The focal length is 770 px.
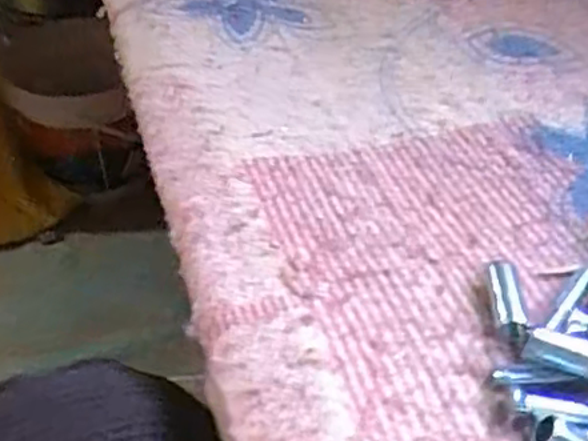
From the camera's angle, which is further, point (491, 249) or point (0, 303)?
point (0, 303)

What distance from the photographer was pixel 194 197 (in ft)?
1.166

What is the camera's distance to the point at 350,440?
264 millimetres

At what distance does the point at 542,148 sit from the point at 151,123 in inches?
8.10

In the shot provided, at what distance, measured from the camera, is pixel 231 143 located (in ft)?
1.270

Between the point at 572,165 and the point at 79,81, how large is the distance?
864 mm

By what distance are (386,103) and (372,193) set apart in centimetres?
7.8

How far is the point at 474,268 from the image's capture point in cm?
33.6

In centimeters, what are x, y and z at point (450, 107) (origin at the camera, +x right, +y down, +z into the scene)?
(8.6, -6.3, 42.2)

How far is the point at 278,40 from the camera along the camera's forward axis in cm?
46.9

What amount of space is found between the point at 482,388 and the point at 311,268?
8.3 cm

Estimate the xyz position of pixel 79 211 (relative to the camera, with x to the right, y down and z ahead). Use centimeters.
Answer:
(-31.3, -1.5, 111.3)

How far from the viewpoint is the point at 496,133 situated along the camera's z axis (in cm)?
40.2

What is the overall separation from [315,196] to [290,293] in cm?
6.9

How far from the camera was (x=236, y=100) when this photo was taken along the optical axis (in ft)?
1.364

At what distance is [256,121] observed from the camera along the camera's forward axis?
1.329ft

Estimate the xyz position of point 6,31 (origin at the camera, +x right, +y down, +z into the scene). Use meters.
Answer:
(-0.449, -0.295, 1.167)

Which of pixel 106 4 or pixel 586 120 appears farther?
pixel 106 4

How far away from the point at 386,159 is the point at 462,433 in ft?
0.516

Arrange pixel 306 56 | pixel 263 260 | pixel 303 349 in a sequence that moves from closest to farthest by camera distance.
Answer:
pixel 303 349 → pixel 263 260 → pixel 306 56

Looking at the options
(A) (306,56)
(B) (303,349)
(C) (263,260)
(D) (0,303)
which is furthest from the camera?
(D) (0,303)

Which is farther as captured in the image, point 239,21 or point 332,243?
point 239,21

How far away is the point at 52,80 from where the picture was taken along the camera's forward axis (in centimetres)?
113.2
